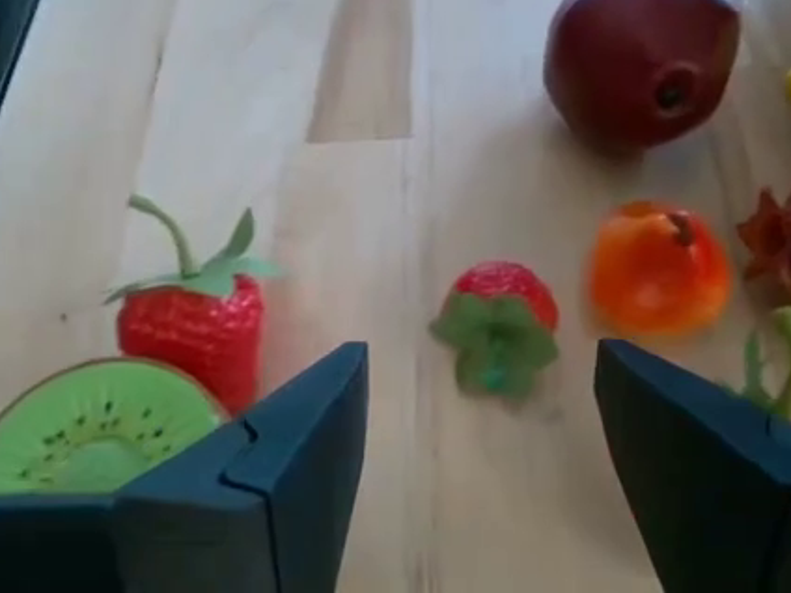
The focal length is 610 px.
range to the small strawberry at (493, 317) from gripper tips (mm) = 21
